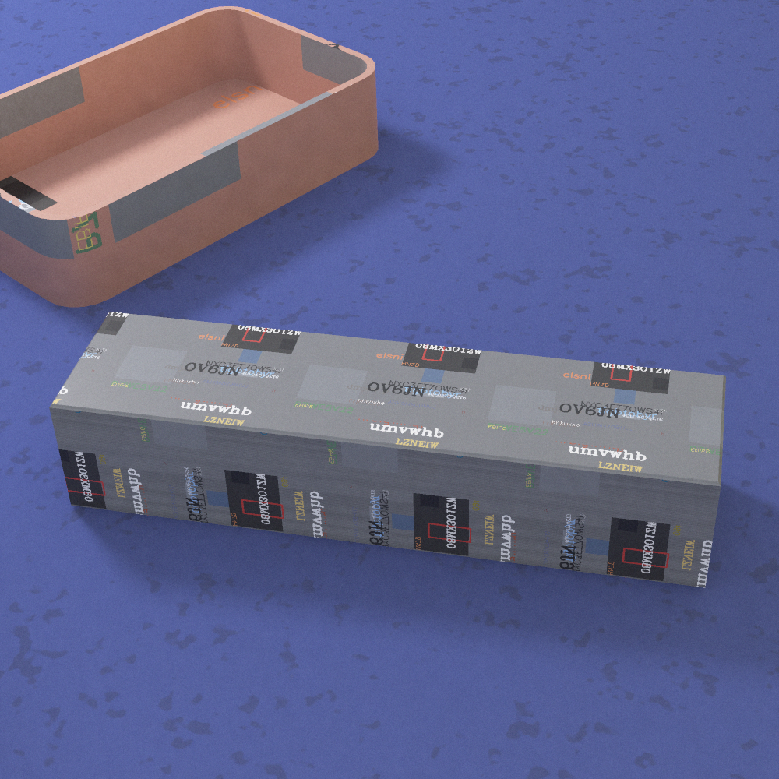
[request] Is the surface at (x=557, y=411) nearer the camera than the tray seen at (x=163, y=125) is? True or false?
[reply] True.
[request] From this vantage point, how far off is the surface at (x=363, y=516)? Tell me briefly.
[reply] About 38.3 cm.
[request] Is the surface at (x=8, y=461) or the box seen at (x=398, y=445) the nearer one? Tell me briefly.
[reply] Should be the box seen at (x=398, y=445).
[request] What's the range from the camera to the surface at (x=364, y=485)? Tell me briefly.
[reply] Its depth is about 37.6 cm.
